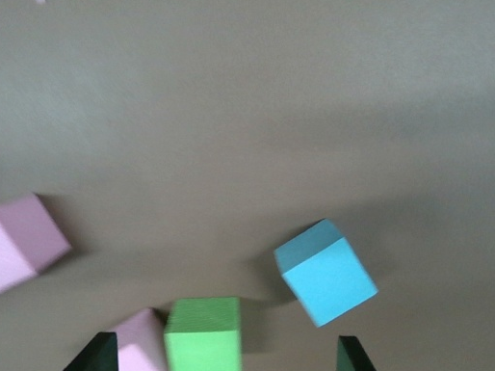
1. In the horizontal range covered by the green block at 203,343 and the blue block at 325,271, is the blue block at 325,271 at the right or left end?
right
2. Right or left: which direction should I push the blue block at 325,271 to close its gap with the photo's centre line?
left
